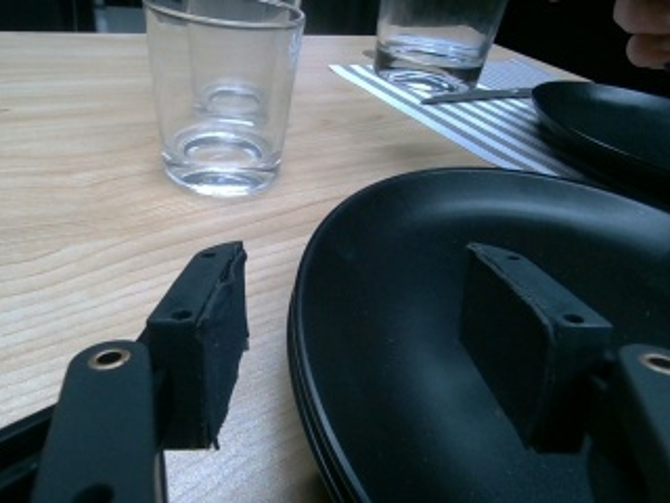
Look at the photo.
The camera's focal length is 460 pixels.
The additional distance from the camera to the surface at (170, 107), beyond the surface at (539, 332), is 13 centimeters.
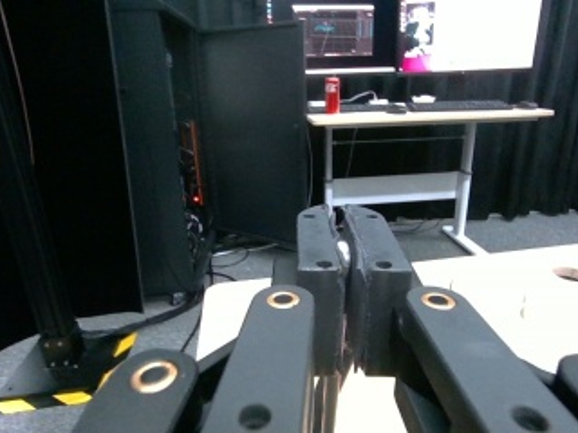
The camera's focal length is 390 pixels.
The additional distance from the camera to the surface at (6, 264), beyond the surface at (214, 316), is 63 centimeters.
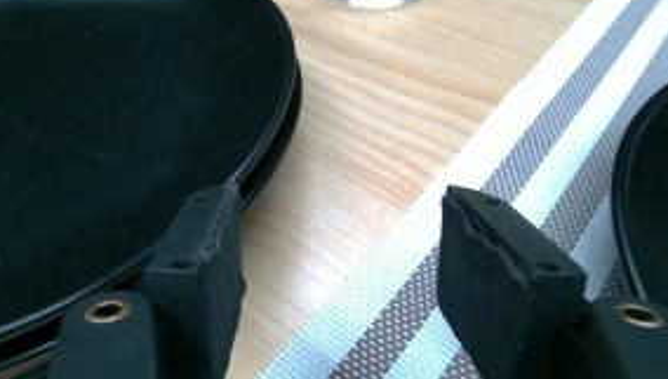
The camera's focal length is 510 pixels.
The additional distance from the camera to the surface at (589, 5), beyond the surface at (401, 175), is 8 centimeters.
